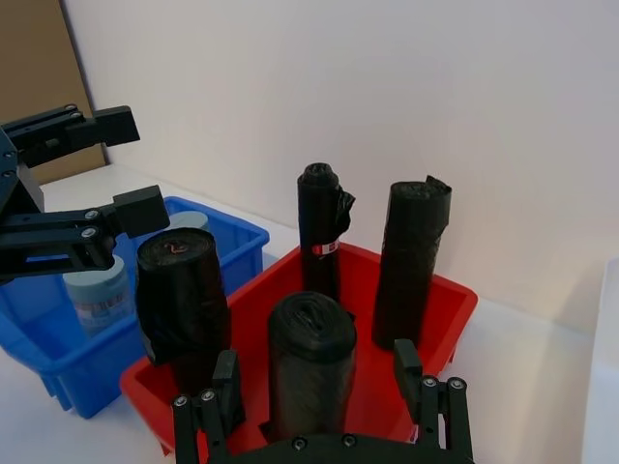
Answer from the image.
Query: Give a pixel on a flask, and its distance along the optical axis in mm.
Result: No flask in this image
Query: Locate any black rolls with one point.
Result: (309, 362)
Query: Need to know the nearer one: the point at (411, 349) or the point at (74, 102).
Result: The point at (411, 349)
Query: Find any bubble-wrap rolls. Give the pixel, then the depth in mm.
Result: No bubble-wrap rolls in view
